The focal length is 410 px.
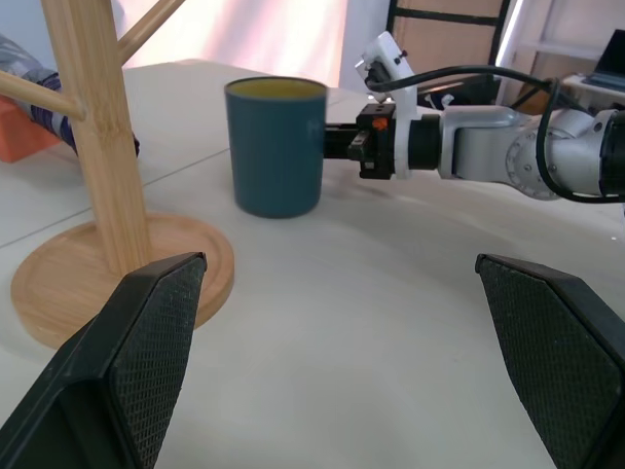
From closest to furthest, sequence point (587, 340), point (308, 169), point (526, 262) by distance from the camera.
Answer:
point (587, 340) < point (526, 262) < point (308, 169)

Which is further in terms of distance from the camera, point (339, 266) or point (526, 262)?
point (339, 266)

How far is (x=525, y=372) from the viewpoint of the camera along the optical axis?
0.265 feet

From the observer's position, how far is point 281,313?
24.0 cm

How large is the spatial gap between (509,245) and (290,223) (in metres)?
0.17

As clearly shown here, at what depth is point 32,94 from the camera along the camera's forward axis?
167 mm

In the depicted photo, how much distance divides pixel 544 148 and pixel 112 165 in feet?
0.88

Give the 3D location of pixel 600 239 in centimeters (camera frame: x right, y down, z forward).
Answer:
(23.9, 0.4, 33.8)

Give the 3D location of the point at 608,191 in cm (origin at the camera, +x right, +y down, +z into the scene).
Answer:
(19.6, -2.8, 27.0)

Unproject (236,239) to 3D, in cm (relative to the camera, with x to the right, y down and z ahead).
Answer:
(-5.6, 0.3, 30.4)

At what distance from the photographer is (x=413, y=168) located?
34.3cm

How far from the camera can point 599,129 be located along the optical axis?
0.874ft

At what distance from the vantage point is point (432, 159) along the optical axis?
13.07 inches

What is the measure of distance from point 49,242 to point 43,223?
0.05m

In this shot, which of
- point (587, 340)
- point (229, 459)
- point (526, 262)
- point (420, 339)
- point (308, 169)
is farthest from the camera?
point (308, 169)

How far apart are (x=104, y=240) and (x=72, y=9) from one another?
11.8 centimetres

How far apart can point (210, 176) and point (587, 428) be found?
0.37m

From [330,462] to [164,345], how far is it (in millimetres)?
121

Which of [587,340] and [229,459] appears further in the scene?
[229,459]

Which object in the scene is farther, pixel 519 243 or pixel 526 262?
pixel 519 243

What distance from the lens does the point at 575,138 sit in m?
0.27

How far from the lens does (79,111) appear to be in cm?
18.6

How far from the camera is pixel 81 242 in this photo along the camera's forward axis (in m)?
0.27
